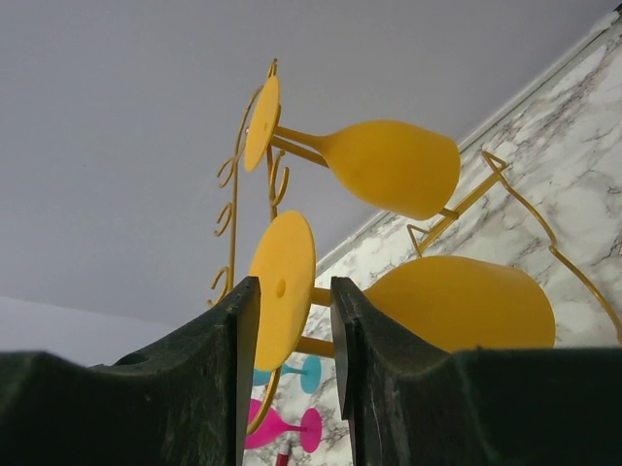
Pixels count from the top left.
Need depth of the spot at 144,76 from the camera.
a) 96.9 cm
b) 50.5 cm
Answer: b)
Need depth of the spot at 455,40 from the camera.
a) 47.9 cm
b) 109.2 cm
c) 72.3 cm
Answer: a)
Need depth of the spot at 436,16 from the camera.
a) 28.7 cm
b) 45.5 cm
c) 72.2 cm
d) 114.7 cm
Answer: b)
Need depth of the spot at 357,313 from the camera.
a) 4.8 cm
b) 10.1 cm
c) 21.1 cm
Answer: b)
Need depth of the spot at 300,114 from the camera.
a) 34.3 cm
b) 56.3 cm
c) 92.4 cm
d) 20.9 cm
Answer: b)
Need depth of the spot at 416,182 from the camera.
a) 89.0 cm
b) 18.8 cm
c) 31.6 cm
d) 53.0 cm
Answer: c)
